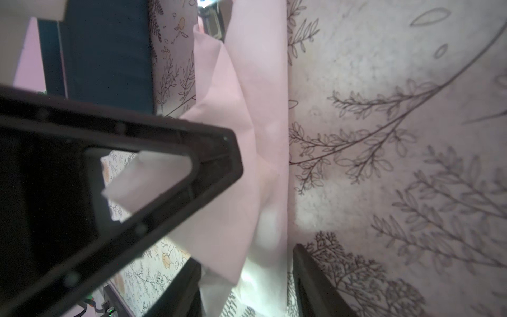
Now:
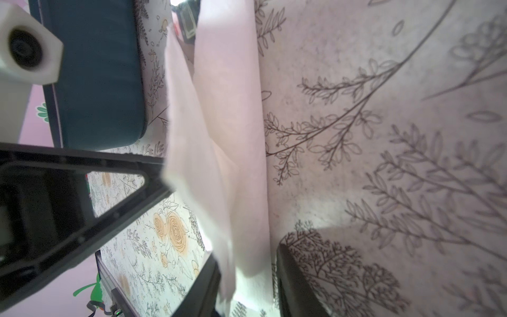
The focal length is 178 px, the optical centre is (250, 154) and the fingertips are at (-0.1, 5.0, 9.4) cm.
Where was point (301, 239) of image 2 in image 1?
[321, 250]
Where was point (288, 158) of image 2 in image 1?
[312, 169]
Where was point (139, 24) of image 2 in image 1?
[152, 19]
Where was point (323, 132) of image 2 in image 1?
[352, 146]
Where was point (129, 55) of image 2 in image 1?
[140, 50]
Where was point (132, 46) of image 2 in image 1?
[144, 41]
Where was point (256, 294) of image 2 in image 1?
[271, 301]
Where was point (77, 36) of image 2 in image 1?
[90, 28]
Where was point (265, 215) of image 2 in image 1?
[283, 223]
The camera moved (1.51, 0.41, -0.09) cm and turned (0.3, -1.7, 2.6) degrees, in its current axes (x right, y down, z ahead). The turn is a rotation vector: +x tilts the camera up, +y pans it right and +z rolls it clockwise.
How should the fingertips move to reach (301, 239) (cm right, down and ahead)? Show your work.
In image 1: (321, 250)
Lens distortion: small
Without the rotation = (321, 250) rotated by (-0.3, 1.7, -2.6) degrees = (332, 249)
Shift in x = 332 - 301 = 31 px
Pixels from centre = 332 - 250 = 82 px
Depth = (focal length * move right - pixels from centre * move ahead) / shift = (178 * 1.51 - 82 * (-0.09)) / 31 = (268.78 - (-7.38)) / 31 = 276.16 / 31 = 8.9 cm
Right of the camera: about 2.5 cm
Down from the camera: about 4.0 cm
Offset = (right, down, depth) - fingertips = (2.5, 4.0, 8.9) - (-0.1, 5.0, 9.4) = (2.6, -1.0, -0.5) cm
Between the fingers? maybe
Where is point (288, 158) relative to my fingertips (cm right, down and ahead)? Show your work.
In image 1: (312, 169)
Lens distortion: small
Without the rotation = (312, 169) rotated by (-0.3, 1.7, -2.6) degrees = (319, 167)
Shift in x = 319 - 288 = 31 px
Pixels from centre = 319 - 250 = 69 px
Depth = (focal length * move right - pixels from centre * move ahead) / shift = (178 * 1.51 - 69 * (-0.09)) / 31 = (268.78 - (-6.21)) / 31 = 274.99 / 31 = 8.9 cm
Right of the camera = (x - centre x) * depth / focal length = (288 - 250) * 8.9 / 178 = 1.9 cm
Down from the camera = (y - centre y) * depth / focal length = (158 - 154) * 8.9 / 178 = 0.2 cm
Offset = (right, down, depth) - fingertips = (1.9, 0.2, 8.9) - (-0.1, 5.0, 9.4) = (2.0, -4.8, -0.5) cm
Between the fingers? no
